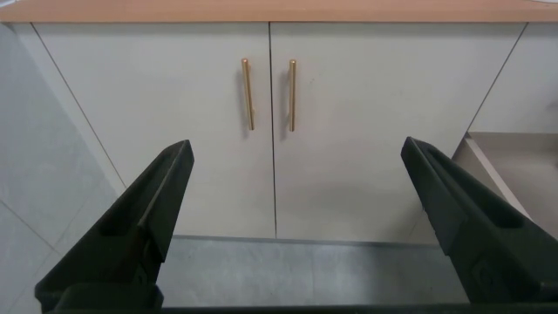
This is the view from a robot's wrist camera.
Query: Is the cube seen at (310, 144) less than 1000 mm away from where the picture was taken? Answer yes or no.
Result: no cube visible
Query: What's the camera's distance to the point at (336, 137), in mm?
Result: ~520 mm
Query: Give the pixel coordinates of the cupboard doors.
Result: (366, 131)
